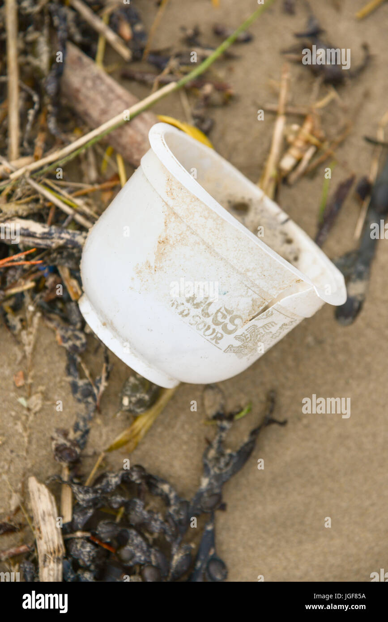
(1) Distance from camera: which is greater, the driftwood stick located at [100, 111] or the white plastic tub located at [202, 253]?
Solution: The driftwood stick.
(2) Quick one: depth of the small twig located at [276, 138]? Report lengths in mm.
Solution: 308 mm.
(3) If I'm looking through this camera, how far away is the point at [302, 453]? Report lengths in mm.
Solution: 297 mm.
